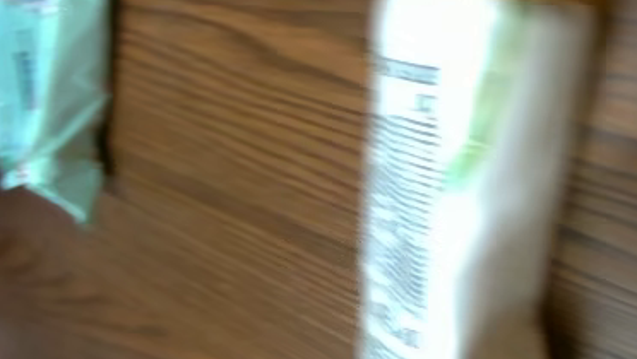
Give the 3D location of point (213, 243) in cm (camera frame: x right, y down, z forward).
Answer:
(-4.5, 2.9, 25.1)

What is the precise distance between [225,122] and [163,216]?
67 millimetres

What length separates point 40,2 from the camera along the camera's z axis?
23.3 centimetres

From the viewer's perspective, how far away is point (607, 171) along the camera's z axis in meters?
0.145

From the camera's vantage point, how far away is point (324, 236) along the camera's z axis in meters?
0.211

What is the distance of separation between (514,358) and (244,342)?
0.148 metres

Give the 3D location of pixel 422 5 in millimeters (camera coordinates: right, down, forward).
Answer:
(22, -36, 115)

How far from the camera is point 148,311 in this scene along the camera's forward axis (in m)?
0.298

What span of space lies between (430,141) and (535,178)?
28mm

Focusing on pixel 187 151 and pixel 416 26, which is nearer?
pixel 416 26

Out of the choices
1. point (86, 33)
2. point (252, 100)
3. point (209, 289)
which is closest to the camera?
point (252, 100)

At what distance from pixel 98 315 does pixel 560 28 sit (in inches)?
11.75

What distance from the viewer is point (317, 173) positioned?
8.09 inches

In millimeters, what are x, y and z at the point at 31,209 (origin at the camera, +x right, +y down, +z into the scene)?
(-164, 18, 339)

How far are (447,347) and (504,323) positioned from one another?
1.7 centimetres

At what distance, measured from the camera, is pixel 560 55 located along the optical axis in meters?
0.117

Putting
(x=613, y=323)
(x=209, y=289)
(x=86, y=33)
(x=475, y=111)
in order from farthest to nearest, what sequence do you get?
1. (x=209, y=289)
2. (x=86, y=33)
3. (x=613, y=323)
4. (x=475, y=111)

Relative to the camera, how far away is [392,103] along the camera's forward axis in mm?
124

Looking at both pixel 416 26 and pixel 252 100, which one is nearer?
pixel 416 26

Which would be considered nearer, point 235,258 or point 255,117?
point 255,117

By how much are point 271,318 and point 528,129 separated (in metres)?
0.157

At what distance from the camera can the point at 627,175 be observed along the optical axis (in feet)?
0.465

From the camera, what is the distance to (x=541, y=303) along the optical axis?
16.3 centimetres
